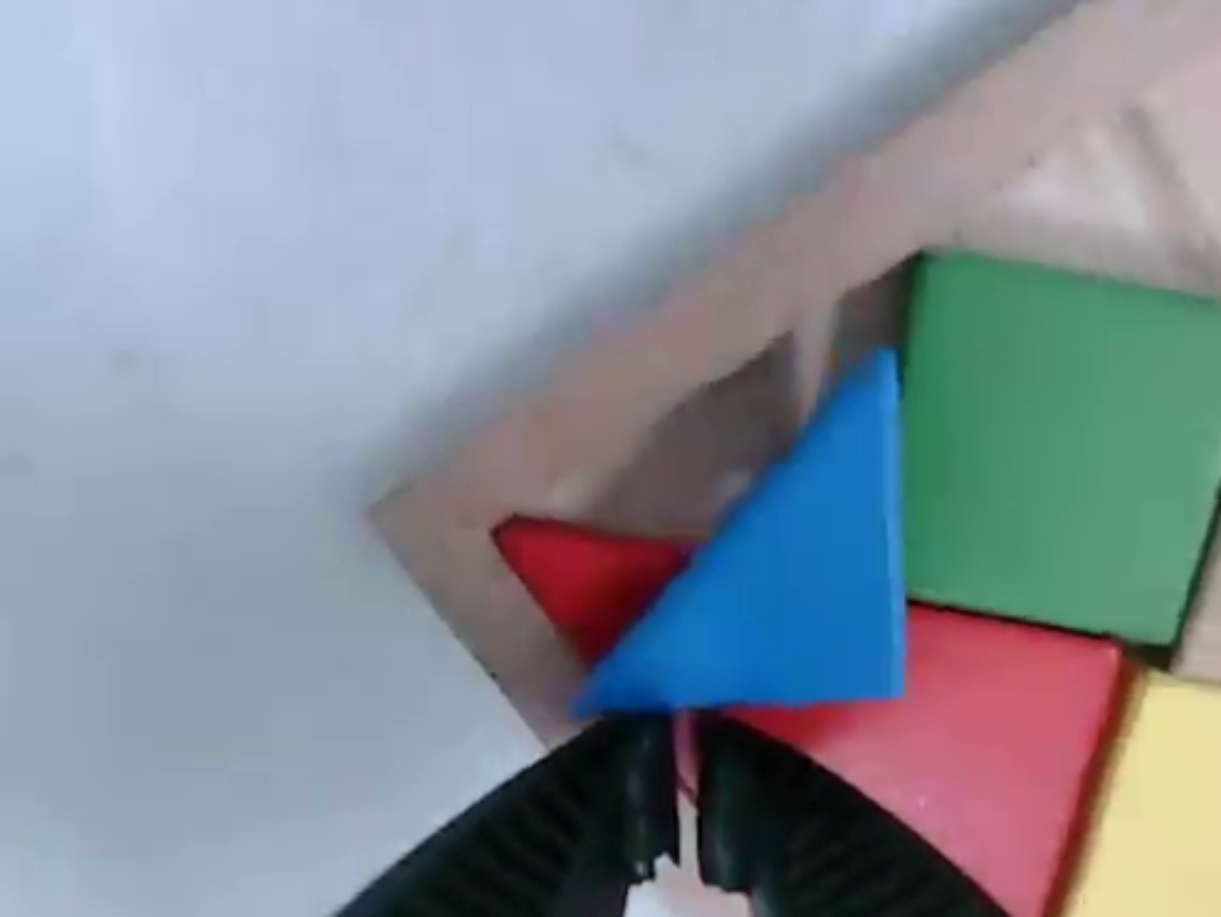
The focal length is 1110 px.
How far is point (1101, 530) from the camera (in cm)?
11.2
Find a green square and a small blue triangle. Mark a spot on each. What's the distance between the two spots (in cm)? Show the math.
Green square: at (1078, 404), depth ≈ 10.9 cm
Small blue triangle: at (782, 614), depth ≈ 11.2 cm
Gap in the image plane ≈ 3.5 cm
Depth gap = 11.2 − 10.9 = 0.3 cm
Total distance = √(gap in the image plane² + depth gap²) = √(3.5² + 0.3²) = 3.5 cm
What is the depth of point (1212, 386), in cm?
10.8
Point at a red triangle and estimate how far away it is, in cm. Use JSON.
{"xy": [984, 757], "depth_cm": 12.1}
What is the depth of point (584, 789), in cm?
11.0
